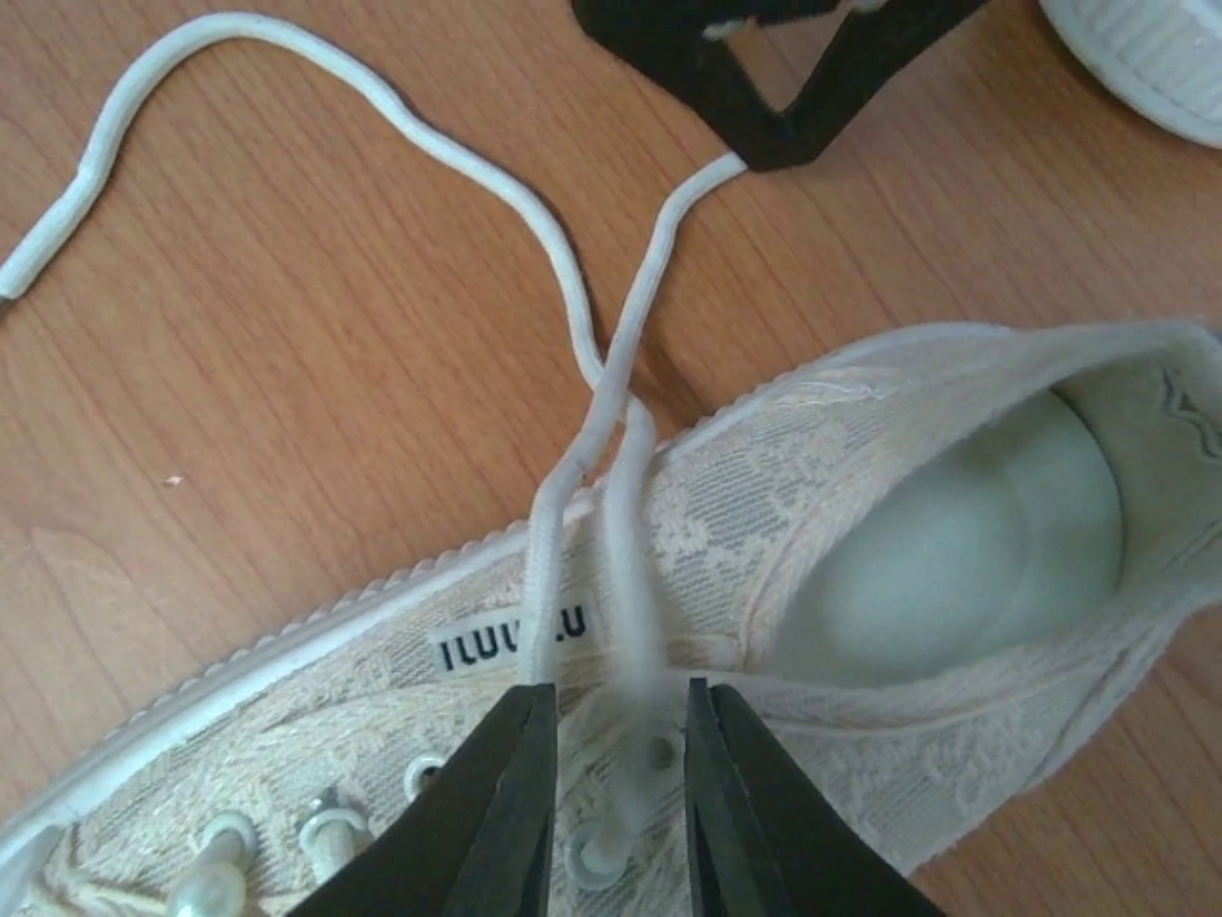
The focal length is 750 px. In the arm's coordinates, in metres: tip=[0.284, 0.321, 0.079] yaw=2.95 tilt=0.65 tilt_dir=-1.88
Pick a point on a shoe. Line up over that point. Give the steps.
Shoe: pixel (940, 543)
Going straight down, the gripper lands at: (617, 717)
Error right in the picture ≈ 0.065 m
Error up in the picture ≈ 0.027 m
Picture right, in the arm's axes = (cos(yaw), sin(yaw)) = (cos(2.95), sin(2.95)) = (-0.982, 0.190)
Picture up, in the arm's axes = (-sin(yaw), cos(yaw)) = (-0.190, -0.982)
Move = error right × picture right + error up × picture up = 0.065 × (-0.982, 0.190) + 0.027 × (-0.190, -0.982) = (-0.069, -0.014) m
Target = tip + move = (0.284, 0.321) + (-0.069, -0.014) = (0.215, 0.307) m
Length of the move = √((-0.069)² + (-0.014)²) = 0.070 m
Lined up before the move (within 0.02 m)? 0.070 ≥ 0.02, so no
